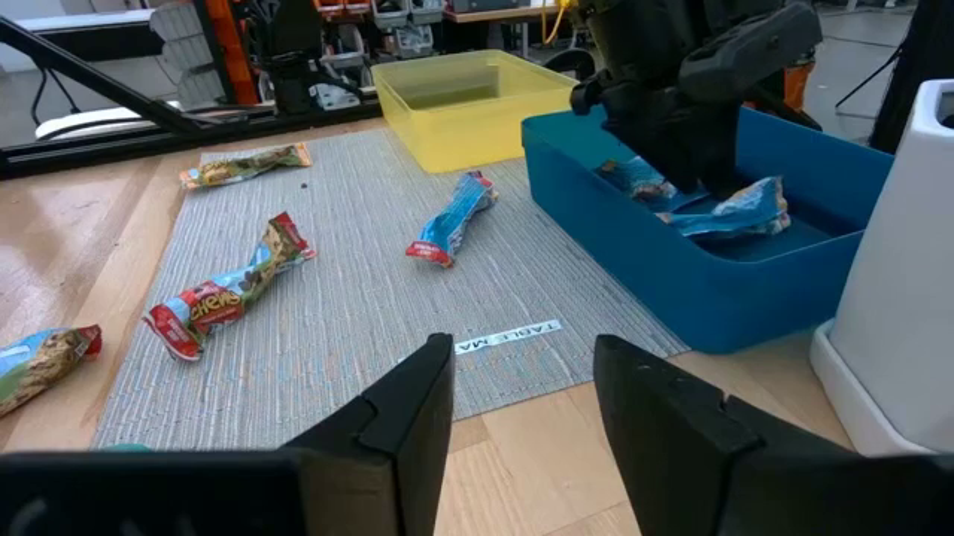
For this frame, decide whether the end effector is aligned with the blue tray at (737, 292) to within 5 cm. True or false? false
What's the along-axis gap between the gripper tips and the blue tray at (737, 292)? 121 mm
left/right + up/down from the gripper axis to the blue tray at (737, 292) right by 115 mm, down by 37 mm
